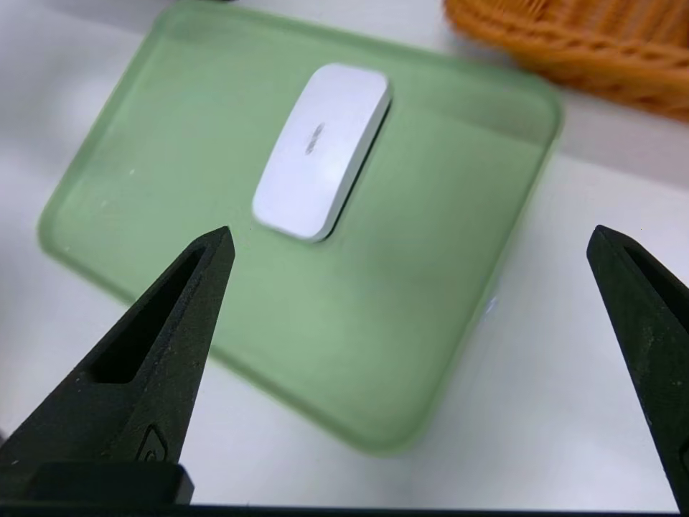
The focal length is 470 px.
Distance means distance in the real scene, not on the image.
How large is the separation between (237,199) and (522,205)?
0.21 metres

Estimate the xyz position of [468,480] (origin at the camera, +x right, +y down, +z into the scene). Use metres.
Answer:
(0.072, 0.129, 0.266)

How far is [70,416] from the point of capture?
0.07 m

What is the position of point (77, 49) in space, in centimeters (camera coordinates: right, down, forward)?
(-27.8, -21.8, 49.9)

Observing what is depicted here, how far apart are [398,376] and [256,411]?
0.337ft

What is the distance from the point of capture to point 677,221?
266mm

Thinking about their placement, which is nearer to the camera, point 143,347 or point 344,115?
point 143,347

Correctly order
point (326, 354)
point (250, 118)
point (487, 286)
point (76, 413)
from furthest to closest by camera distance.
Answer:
point (250, 118)
point (326, 354)
point (487, 286)
point (76, 413)

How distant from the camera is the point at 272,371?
324 mm

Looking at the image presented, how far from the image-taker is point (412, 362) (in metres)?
0.29

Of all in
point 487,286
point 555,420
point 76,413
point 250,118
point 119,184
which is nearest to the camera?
point 76,413

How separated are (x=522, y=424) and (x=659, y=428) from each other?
0.649 ft

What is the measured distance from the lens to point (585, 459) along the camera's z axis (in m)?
0.25

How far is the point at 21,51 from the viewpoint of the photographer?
0.53 m

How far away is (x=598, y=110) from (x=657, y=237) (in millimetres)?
93

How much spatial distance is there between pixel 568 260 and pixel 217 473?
0.885 ft

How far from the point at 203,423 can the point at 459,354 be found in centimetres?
18.6

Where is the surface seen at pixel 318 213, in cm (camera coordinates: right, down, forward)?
(-1.7, -3.0, 31.6)

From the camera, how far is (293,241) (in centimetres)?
34.7

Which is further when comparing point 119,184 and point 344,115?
point 119,184

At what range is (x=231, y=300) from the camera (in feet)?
1.15

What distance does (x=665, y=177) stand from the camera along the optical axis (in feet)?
0.90

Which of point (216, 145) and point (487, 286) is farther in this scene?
point (216, 145)
